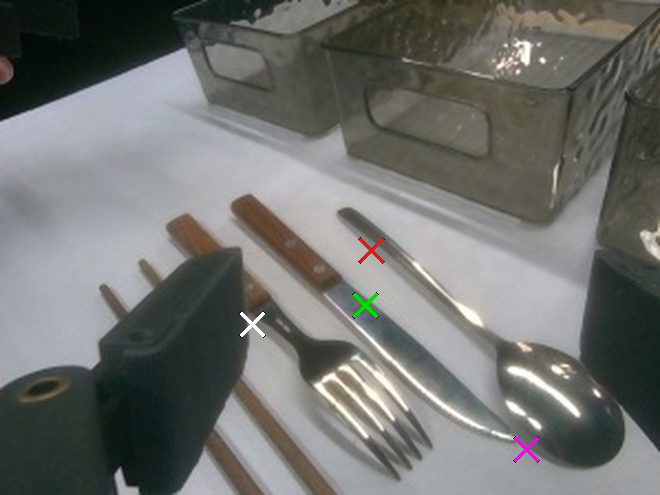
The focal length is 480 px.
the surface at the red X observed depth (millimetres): 256
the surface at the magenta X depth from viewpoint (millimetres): 164
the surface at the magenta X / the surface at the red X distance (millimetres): 124
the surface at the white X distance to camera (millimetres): 233
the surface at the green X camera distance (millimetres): 223
